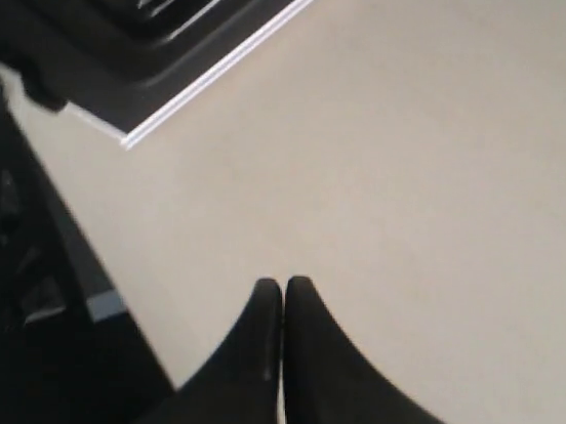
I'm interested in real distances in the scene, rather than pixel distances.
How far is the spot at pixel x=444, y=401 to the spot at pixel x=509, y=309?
0.048m
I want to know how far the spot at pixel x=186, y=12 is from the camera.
0.243m
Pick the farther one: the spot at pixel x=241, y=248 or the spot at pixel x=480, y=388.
The spot at pixel x=241, y=248
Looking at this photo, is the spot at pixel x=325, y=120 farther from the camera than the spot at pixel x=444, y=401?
Yes
